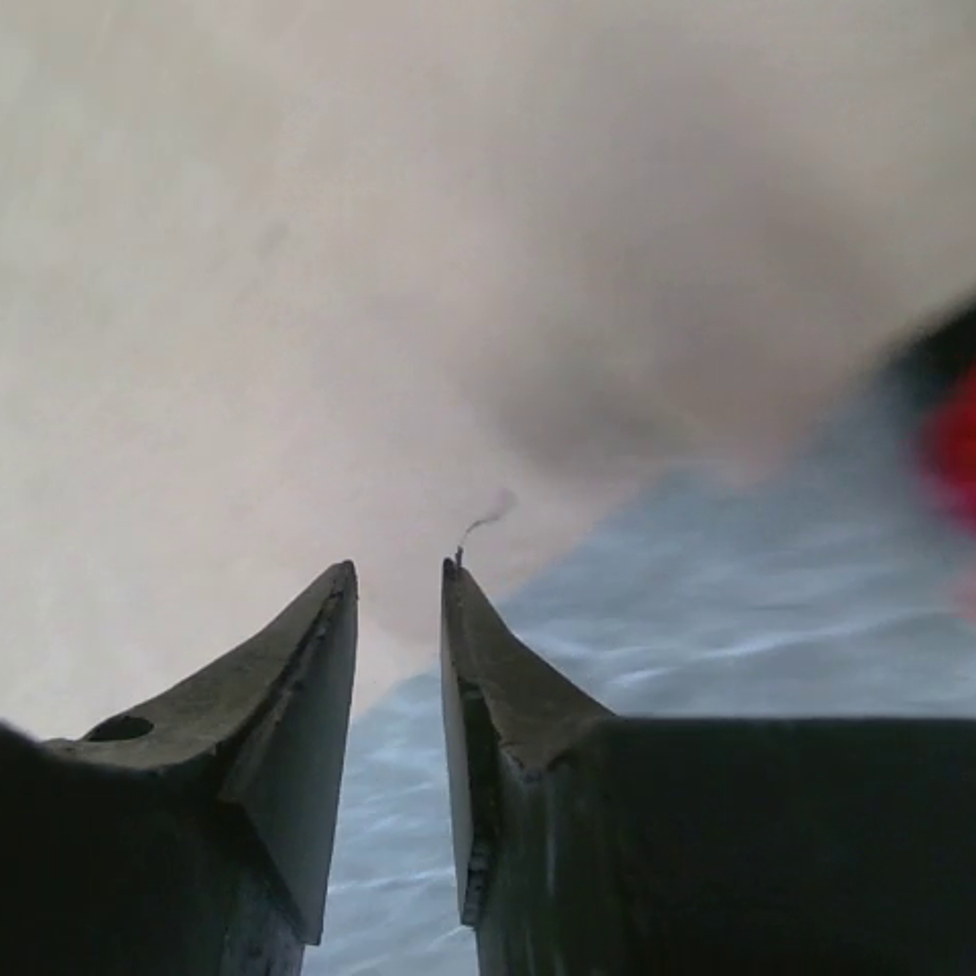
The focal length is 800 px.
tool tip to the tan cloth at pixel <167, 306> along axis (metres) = 0.066
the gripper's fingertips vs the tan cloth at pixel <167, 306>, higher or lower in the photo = lower
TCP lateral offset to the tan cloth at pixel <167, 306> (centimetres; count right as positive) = -5.4
